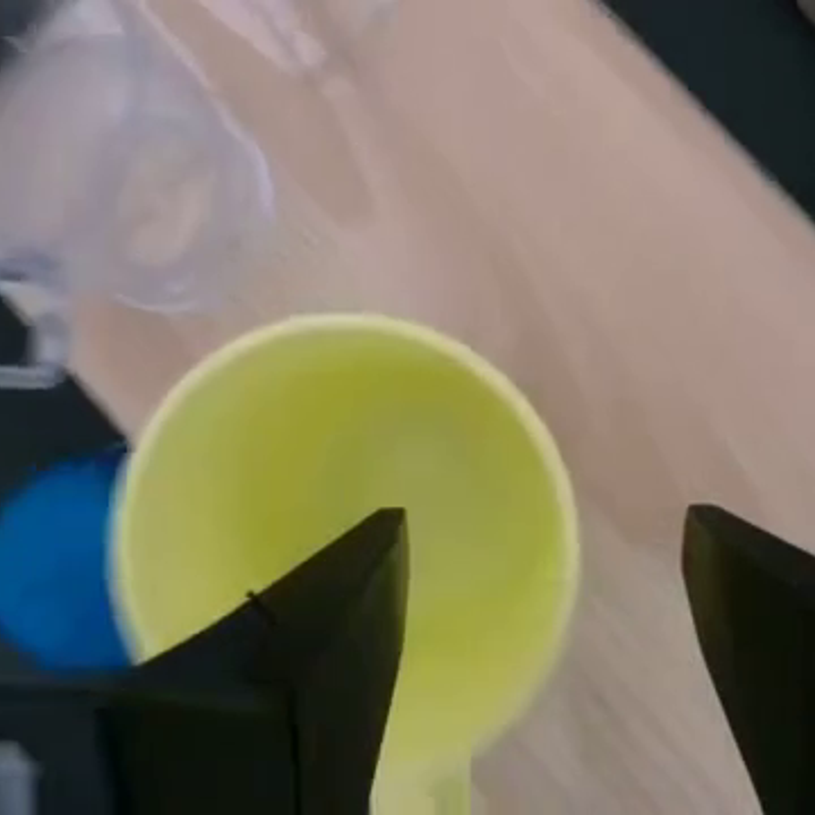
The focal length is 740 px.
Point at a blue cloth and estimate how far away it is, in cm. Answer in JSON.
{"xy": [46, 553], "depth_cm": 26.2}
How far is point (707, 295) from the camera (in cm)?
21.8
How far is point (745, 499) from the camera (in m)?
0.22
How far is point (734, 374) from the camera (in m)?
0.22
